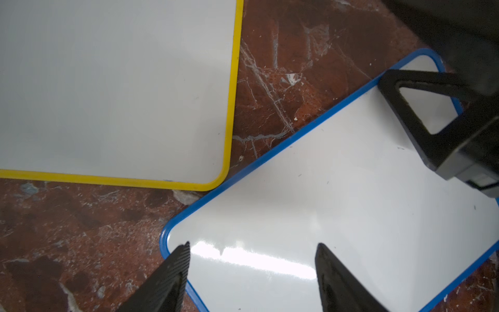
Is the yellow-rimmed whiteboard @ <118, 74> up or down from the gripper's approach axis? In the gripper's own frame, the vertical direction toward the yellow-rimmed whiteboard @ <118, 74> is up.
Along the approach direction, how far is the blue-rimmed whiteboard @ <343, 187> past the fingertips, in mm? Still 69 millimeters.
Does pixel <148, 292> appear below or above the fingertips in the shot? Pixel <148, 292> appears below the fingertips in the shot.
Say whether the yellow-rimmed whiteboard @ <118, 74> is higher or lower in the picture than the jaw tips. The yellow-rimmed whiteboard @ <118, 74> is higher in the picture.
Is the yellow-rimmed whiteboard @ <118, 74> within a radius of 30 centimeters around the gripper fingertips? Yes.
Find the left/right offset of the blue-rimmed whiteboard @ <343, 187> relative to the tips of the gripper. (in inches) 3.5 inches right to line up with the blue-rimmed whiteboard @ <343, 187>.
